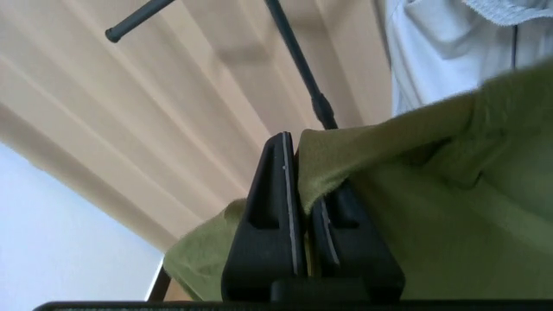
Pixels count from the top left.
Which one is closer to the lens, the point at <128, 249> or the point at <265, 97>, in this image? point at <265, 97>
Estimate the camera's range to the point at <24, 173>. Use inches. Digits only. 46.2
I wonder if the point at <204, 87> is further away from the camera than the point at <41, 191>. no
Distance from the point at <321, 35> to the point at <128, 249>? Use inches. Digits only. 57.7
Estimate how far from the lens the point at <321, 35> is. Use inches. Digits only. 29.3
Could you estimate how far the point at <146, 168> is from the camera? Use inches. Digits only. 48.0
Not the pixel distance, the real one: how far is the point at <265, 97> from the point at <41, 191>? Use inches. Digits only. 43.4
